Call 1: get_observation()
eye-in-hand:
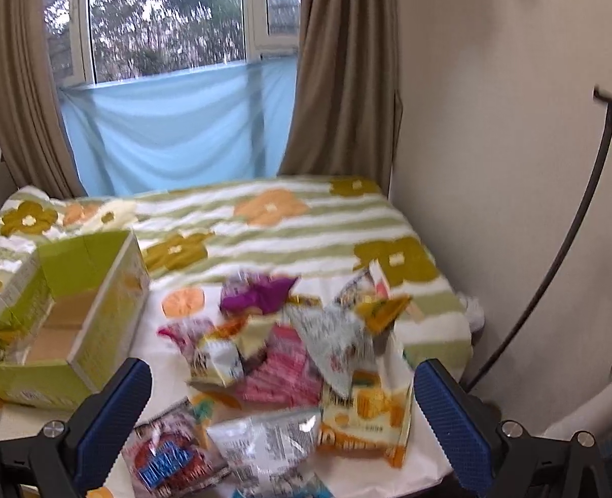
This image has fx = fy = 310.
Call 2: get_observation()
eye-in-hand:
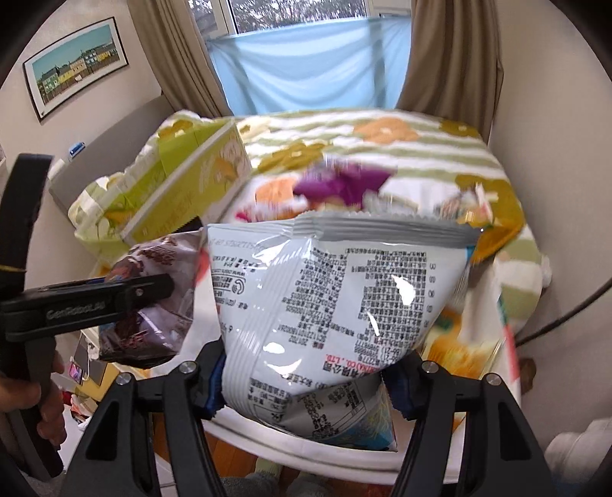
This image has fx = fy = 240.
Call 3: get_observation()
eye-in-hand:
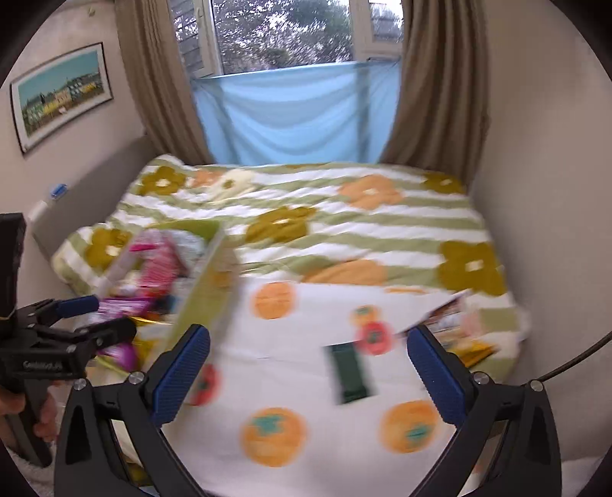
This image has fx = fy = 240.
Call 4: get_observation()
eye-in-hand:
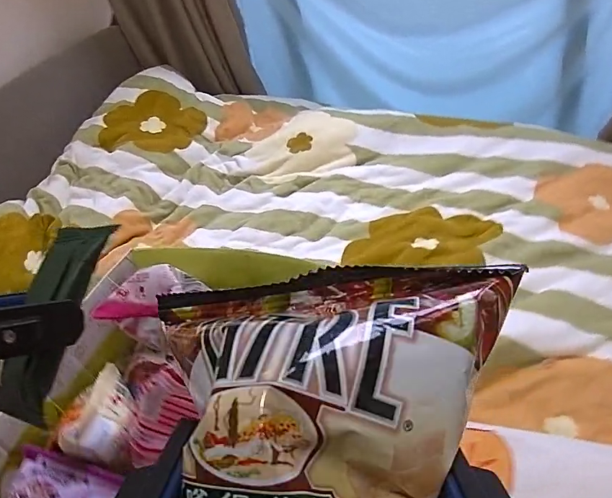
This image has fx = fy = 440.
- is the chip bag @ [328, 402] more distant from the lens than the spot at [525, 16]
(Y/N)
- N
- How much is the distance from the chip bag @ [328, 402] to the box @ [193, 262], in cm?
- Approximately 30.8 cm
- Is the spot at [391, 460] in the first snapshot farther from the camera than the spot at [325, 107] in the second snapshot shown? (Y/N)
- N
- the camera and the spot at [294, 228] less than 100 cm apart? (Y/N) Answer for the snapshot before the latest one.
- Y
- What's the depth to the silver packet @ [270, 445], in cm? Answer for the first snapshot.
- Approximately 24.0 cm
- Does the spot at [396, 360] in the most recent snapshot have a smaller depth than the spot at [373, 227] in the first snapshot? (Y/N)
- Y
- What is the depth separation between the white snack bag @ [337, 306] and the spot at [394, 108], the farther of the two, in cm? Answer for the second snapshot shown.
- Approximately 105.1 cm
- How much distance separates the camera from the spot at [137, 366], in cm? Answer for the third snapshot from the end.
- Approximately 12.3 cm
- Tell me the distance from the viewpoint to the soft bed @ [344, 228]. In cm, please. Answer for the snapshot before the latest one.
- Approximately 83.0 cm
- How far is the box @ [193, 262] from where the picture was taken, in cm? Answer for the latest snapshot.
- Approximately 37.4 cm
